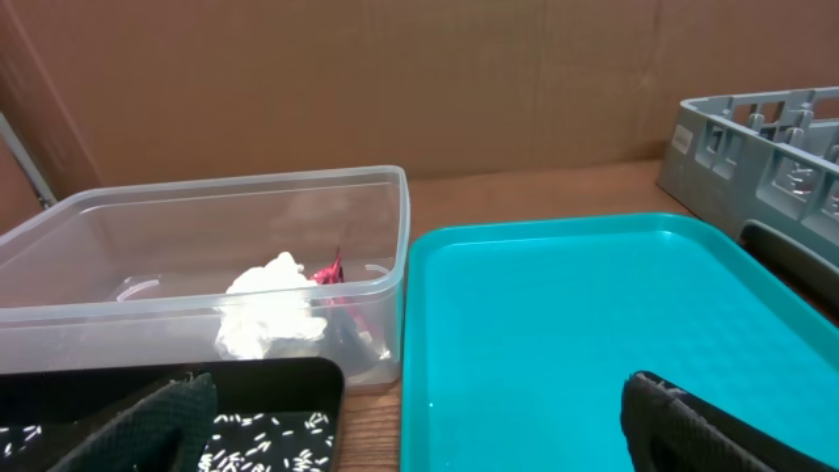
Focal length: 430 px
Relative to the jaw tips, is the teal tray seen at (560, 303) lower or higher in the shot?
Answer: higher
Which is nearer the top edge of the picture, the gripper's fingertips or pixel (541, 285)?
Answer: pixel (541, 285)
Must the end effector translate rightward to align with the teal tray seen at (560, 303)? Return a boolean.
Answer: true
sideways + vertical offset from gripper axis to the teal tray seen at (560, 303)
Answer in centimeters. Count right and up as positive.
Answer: (11.8, -13.6)
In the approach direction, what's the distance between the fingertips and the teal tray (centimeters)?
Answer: 22.8
